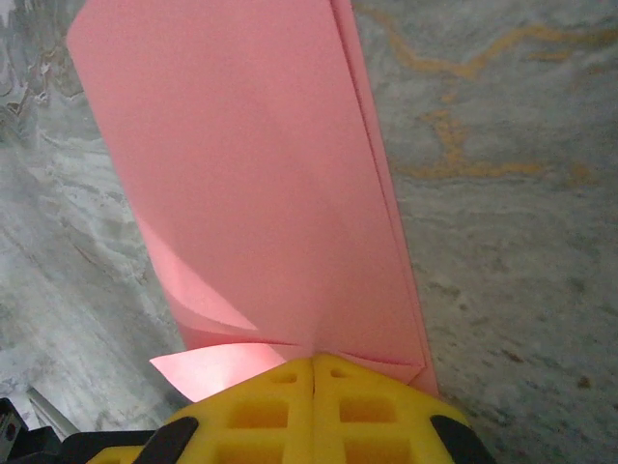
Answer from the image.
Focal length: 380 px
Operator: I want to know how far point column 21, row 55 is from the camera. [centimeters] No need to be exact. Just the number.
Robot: 16
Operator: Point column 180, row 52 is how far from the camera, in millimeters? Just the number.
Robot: 90
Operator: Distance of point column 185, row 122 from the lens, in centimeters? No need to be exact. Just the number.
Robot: 10
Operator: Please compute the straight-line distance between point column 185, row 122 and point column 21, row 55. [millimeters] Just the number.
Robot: 120
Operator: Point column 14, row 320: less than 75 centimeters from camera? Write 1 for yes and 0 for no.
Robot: 1
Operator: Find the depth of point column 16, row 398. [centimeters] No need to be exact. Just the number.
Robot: 58
